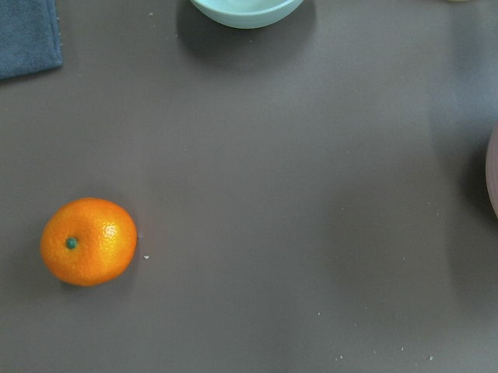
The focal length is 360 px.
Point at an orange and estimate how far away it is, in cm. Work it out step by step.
Position in the image: (89, 238)
Endpoints: (88, 197), (88, 285)
Span in the image = 285 - 197 = 88 px
Actual span ≈ 7.1 cm
Distance = focal length * actual span / span in the image = 360 * 7.1 / 88 = 29.0 cm
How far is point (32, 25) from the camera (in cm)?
35.5
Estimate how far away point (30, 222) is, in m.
0.339
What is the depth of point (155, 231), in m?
0.330
